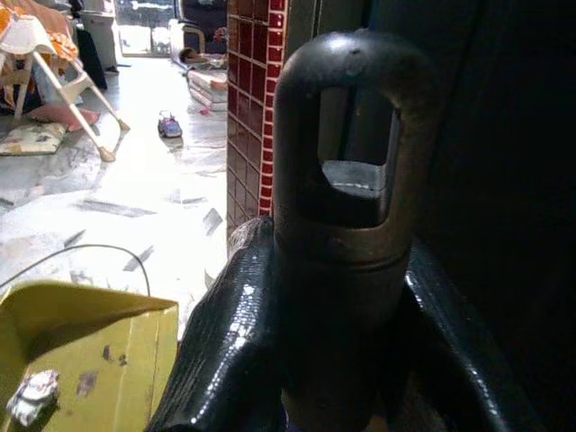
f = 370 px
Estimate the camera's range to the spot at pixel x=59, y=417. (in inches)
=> Estimated at 18.0 in.
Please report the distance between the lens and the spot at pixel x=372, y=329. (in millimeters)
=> That's 64 mm.
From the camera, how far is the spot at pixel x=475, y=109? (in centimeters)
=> Looks like 47.4 cm.
